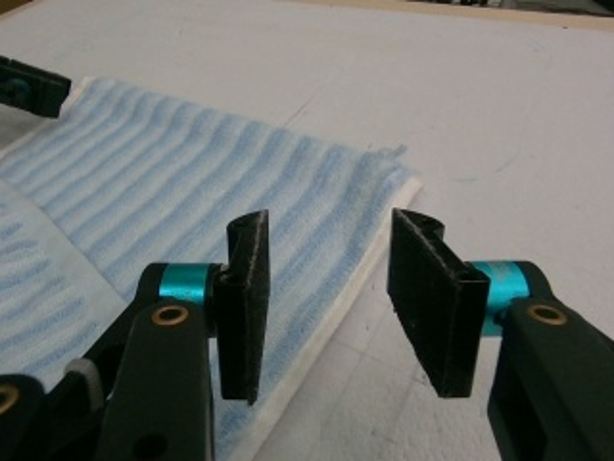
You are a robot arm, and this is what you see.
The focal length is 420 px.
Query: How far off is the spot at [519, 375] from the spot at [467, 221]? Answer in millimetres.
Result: 144 mm
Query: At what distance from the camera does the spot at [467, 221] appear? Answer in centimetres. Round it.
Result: 20 cm
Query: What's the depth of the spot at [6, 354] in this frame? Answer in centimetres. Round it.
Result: 17 cm
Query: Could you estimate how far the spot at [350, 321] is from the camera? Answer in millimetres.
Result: 171 mm
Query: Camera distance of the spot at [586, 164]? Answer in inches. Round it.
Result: 9 in
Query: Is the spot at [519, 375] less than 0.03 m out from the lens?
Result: no
